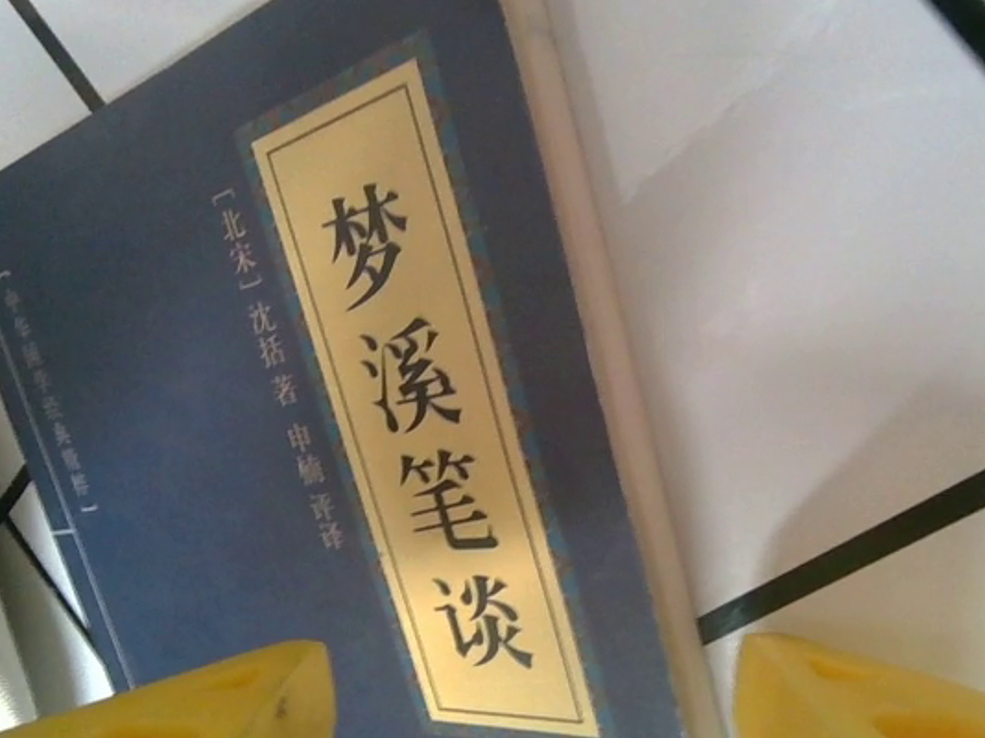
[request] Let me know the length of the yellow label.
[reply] 4 inches
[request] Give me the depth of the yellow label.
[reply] 4 inches
